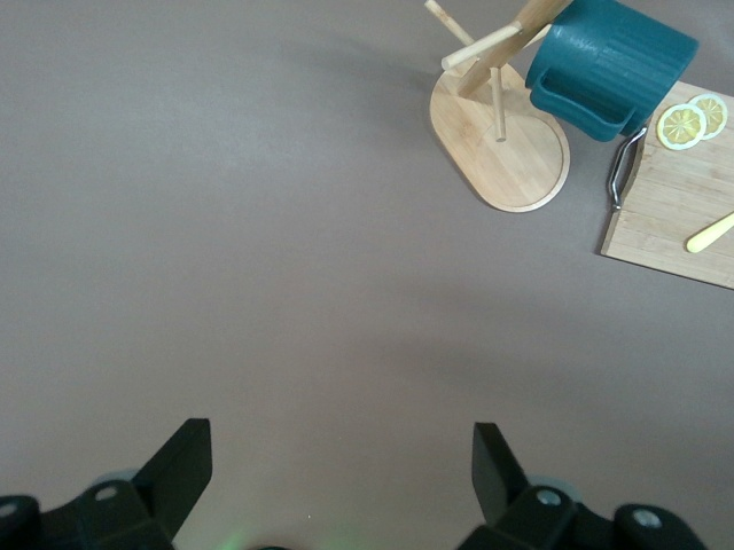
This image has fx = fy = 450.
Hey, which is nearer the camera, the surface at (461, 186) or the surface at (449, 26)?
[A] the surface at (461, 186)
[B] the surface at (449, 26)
B
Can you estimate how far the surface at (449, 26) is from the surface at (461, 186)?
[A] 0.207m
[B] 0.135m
A
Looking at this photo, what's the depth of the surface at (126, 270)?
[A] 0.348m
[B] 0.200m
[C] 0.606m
C
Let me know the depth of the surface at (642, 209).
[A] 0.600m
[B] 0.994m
A
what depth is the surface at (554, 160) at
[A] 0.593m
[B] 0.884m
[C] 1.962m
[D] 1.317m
A
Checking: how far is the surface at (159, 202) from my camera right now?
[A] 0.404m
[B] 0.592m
B
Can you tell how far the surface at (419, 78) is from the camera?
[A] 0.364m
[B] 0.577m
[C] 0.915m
B
